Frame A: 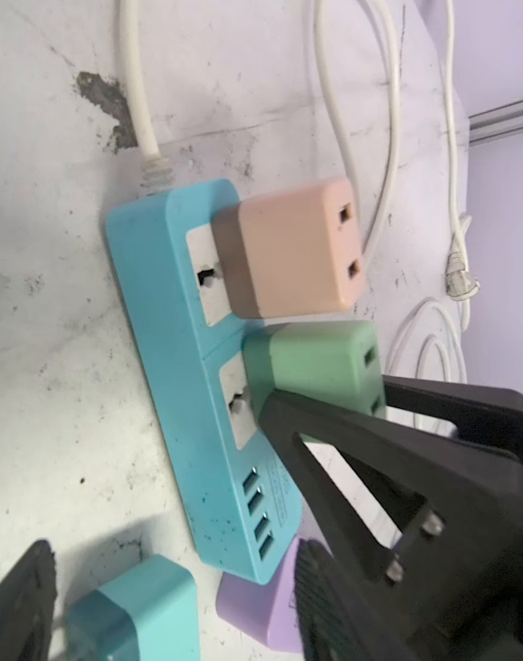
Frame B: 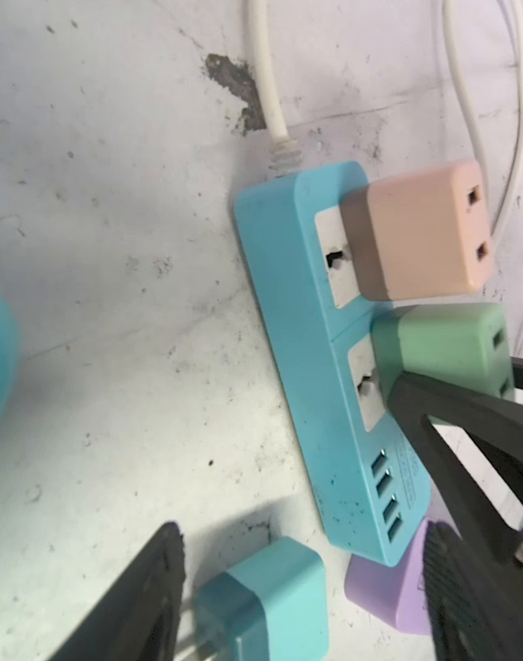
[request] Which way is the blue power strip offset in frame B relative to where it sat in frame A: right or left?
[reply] right
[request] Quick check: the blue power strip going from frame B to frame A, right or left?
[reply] left
